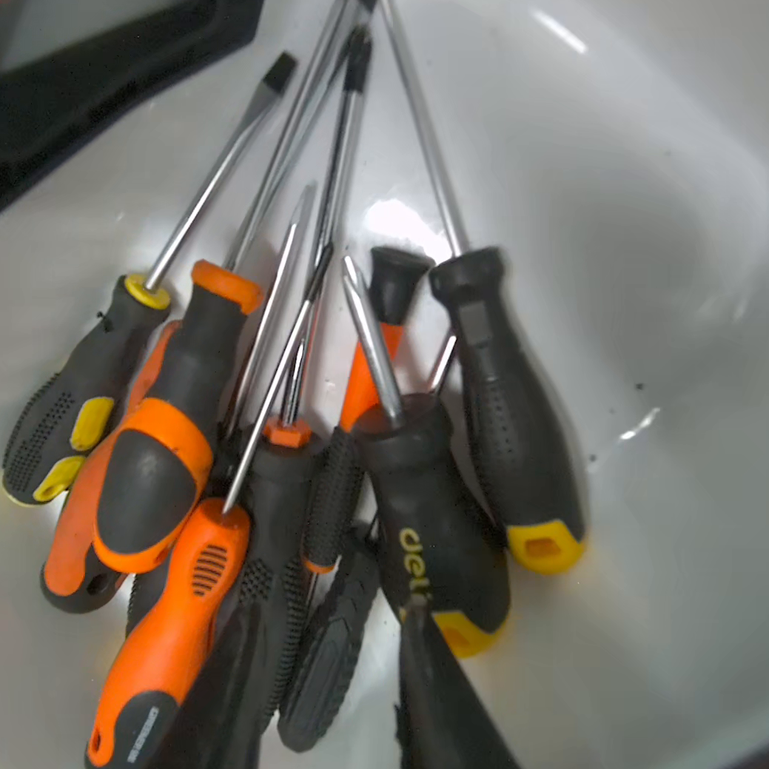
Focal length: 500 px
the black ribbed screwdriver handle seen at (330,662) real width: 0.7 inches
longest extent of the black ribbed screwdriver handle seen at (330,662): 2.5 inches
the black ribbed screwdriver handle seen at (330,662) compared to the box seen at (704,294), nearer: the box
